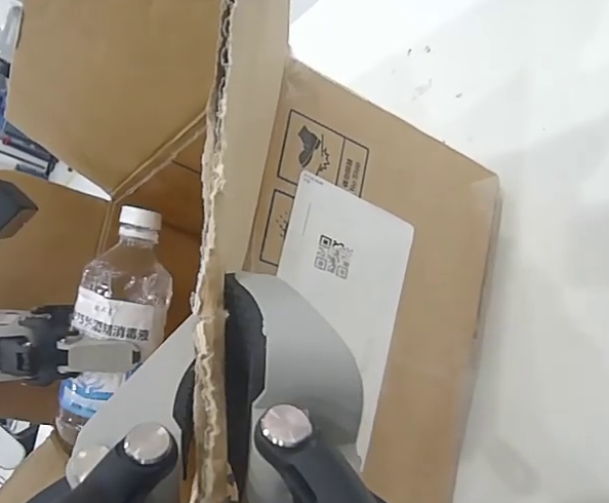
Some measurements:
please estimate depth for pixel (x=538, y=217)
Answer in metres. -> Roughly 0.304m.
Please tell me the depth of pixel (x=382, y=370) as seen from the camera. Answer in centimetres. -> Roughly 23.2cm.
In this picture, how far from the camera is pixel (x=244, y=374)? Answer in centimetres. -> Roughly 10.9cm.
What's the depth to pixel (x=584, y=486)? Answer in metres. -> Roughly 0.235m.
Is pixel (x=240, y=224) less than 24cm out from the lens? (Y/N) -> Y.
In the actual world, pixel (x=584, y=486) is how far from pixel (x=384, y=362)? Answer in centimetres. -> Roughly 11.1cm.
